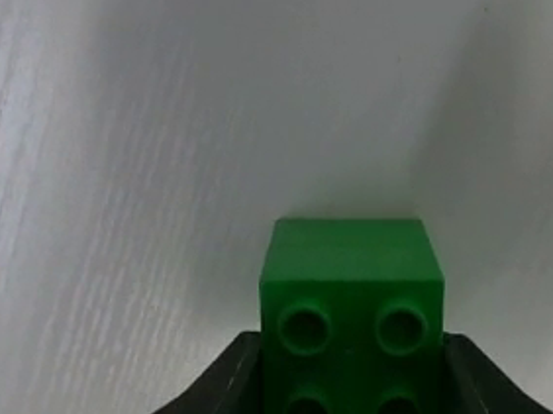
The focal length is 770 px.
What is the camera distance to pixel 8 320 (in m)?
0.174

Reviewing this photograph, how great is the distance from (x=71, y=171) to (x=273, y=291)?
5.8 cm

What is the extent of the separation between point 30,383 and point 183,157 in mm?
63

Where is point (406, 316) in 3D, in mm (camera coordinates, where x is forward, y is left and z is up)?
(130, -22, -19)

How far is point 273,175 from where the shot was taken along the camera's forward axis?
0.162 m

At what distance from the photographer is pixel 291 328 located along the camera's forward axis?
132 mm

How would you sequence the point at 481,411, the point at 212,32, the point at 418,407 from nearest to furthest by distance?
the point at 481,411
the point at 418,407
the point at 212,32

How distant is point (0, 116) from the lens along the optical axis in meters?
0.163

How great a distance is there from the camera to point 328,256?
142 mm

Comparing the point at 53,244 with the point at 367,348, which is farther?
the point at 53,244

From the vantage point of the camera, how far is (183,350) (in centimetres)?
17.3

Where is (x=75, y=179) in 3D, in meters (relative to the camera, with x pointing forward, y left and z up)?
(0.165, 0.041, 0.005)

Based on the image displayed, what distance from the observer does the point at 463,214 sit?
0.529ft

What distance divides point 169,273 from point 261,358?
0.041 m

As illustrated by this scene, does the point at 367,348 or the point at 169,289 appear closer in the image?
the point at 367,348

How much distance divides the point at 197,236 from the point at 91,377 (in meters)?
0.041

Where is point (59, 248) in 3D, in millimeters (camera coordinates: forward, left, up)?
(169, 45, -9)

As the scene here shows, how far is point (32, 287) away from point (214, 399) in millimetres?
76

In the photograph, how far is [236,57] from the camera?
0.515 feet

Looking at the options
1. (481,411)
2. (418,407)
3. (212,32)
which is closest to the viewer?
(481,411)

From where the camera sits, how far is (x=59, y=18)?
0.158m

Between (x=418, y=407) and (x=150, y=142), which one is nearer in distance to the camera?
(x=418, y=407)

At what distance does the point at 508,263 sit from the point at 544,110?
34 millimetres
